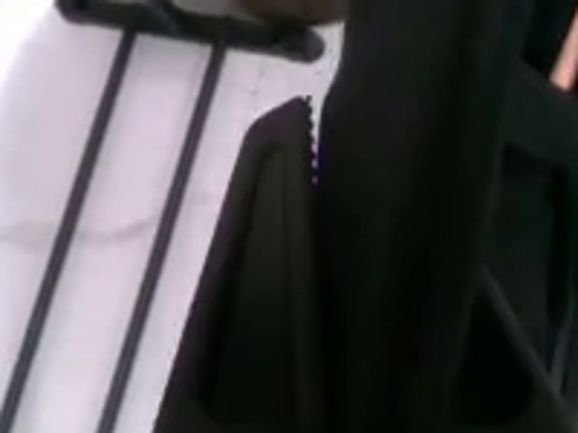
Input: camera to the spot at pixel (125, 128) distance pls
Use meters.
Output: 1.301 meters.
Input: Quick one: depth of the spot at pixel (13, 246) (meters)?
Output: 1.298 meters.
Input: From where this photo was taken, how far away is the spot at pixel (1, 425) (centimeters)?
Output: 124.2 centimeters.
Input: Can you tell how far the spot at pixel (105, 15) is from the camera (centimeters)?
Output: 133.3 centimeters.
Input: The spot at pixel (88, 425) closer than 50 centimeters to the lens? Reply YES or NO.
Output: NO.
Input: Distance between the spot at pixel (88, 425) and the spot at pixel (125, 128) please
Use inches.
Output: 15.8 inches.
